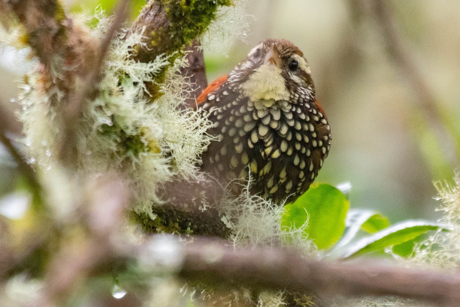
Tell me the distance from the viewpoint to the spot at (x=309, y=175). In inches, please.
Depth: 11.7 inches.
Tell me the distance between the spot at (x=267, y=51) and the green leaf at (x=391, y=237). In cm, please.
Roughly 10.6 centimetres.
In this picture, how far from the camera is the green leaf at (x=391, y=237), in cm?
The depth is 32.6 centimetres.
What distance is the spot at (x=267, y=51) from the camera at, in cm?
That's 29.5 centimetres.
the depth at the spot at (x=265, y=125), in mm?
285 millimetres from the camera.
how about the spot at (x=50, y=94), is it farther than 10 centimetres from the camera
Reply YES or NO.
YES
